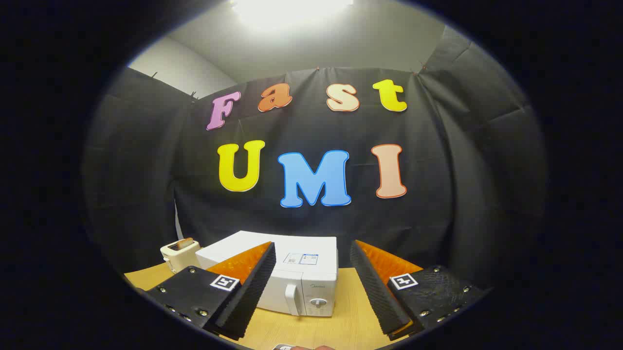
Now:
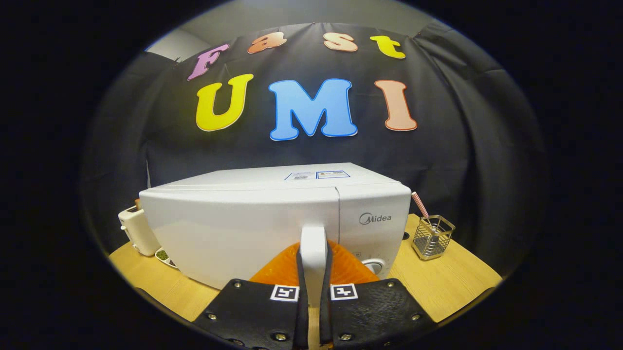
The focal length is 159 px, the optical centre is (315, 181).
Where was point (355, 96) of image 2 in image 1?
[352, 166]
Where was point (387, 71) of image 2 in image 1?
[385, 130]
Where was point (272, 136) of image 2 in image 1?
[282, 203]
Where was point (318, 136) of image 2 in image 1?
[318, 205]
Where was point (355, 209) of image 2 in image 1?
[309, 283]
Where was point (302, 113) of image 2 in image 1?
[305, 186]
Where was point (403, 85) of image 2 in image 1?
[398, 148]
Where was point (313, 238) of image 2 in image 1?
[290, 295]
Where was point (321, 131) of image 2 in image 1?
[321, 201]
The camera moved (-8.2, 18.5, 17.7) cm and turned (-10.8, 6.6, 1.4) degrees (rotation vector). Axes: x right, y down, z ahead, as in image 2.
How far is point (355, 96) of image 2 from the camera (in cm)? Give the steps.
Same point in image 1: (352, 166)
Lens distortion: too large to triangulate
Estimated depth ≈ 55.7 cm
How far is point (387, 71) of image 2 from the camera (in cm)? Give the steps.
Same point in image 1: (385, 130)
Lens distortion: too large to triangulate
Estimated depth ≈ 53.4 cm
